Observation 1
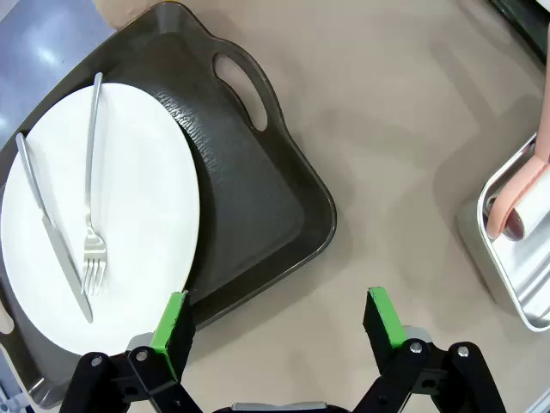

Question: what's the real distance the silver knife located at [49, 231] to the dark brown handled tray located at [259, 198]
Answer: 21.3 centimetres

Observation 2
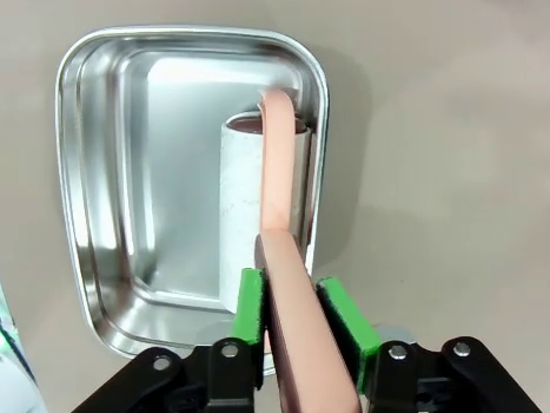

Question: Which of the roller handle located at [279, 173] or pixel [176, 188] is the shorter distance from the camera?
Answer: the roller handle located at [279, 173]

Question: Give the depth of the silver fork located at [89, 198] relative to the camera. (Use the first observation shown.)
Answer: 25.1 centimetres

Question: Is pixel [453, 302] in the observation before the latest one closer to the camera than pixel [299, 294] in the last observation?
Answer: nope

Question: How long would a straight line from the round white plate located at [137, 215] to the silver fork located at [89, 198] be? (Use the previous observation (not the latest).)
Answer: 5.7 centimetres

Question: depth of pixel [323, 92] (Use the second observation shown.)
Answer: 17.0 centimetres

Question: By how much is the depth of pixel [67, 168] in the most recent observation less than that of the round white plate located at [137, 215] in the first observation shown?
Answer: 4.6 centimetres

